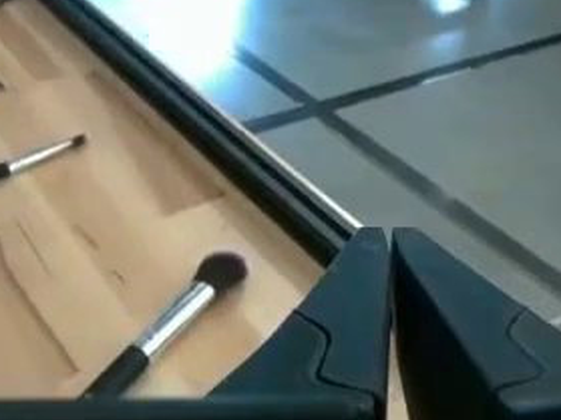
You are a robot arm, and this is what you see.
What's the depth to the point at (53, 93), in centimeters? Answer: 45.2 cm.
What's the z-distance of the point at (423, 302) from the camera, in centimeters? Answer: 8.3 cm.
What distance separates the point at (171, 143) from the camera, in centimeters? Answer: 42.1 cm.
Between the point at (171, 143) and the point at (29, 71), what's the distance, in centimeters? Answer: 13.3 cm.
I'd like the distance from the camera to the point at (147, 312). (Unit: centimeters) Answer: 31.3 cm.
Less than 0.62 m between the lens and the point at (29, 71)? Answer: Yes.
